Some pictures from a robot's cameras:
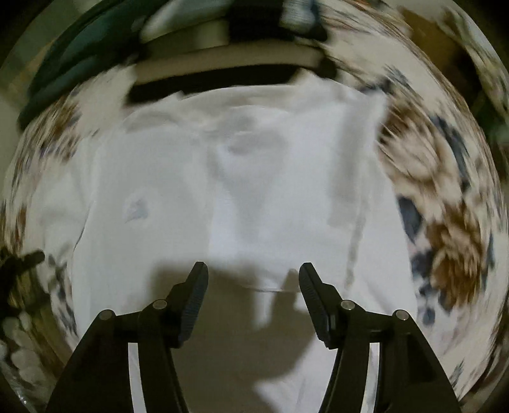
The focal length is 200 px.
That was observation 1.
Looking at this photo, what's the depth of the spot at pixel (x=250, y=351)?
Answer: 4.4 inches
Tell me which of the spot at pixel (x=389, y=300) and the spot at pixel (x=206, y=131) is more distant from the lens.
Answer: The spot at pixel (x=206, y=131)
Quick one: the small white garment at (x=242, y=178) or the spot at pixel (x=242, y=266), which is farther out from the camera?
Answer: The small white garment at (x=242, y=178)
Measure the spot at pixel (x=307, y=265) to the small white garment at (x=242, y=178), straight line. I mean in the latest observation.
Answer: 3.6 inches
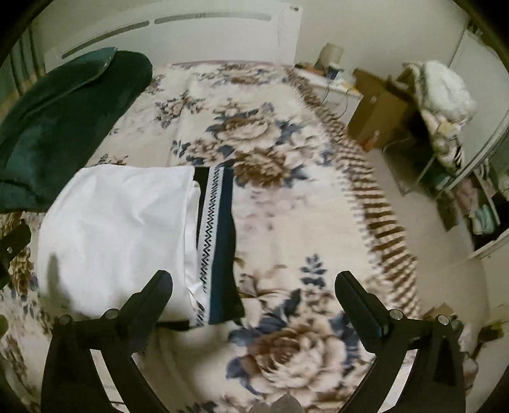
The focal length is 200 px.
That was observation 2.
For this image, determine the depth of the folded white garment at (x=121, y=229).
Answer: 8.2 inches
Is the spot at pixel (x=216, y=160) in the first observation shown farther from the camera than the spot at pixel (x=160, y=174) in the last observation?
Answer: No
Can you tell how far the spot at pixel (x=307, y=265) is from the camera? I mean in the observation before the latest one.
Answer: 4.0 inches
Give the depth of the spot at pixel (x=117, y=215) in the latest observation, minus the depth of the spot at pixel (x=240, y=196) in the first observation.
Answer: 2.3 inches
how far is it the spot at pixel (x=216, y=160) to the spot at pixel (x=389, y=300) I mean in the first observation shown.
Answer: 7.4 inches
